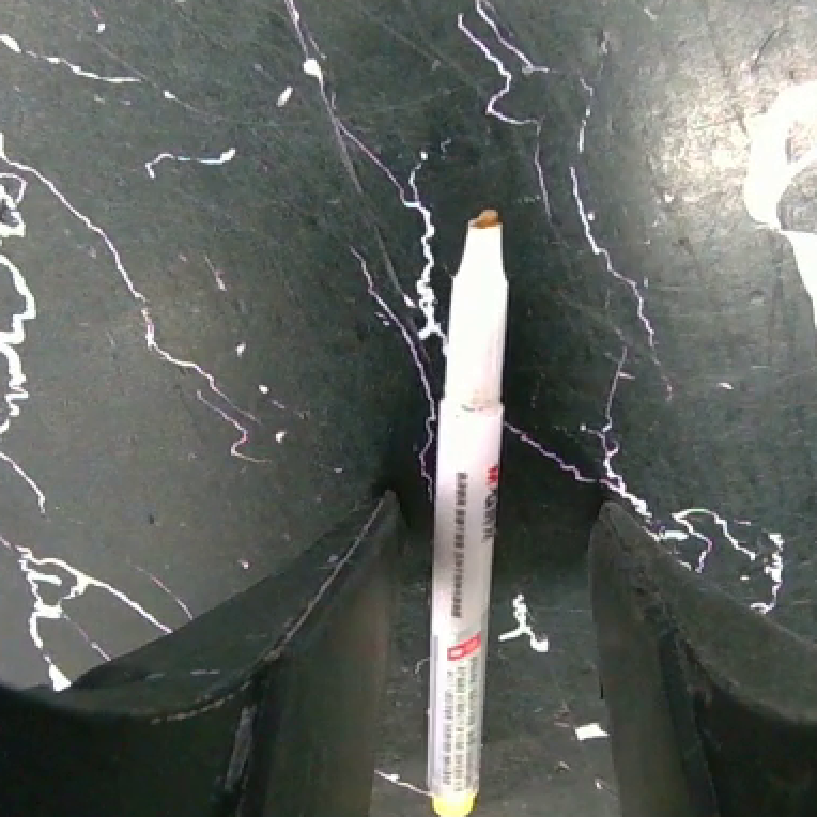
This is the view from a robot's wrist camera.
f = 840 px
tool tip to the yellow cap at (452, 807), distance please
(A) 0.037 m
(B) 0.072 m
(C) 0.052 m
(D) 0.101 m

B

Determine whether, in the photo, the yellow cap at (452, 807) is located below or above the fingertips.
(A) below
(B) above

A

